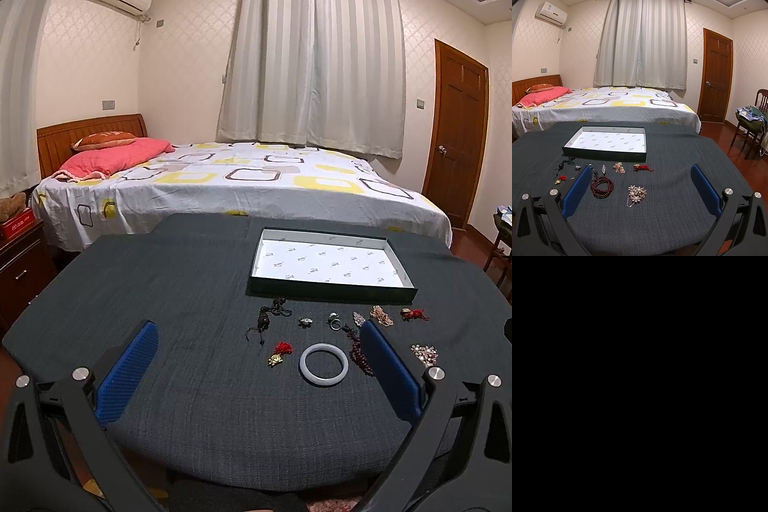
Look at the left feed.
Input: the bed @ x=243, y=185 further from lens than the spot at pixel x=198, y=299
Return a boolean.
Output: true
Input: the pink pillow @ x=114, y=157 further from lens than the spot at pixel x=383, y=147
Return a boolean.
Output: false
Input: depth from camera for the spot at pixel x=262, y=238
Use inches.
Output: 23.3 inches
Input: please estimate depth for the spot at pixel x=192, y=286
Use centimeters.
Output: 44.7 centimeters
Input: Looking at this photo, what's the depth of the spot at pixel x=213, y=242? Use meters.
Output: 0.593 meters
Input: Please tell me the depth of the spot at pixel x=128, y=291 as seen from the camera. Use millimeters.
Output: 425 millimeters
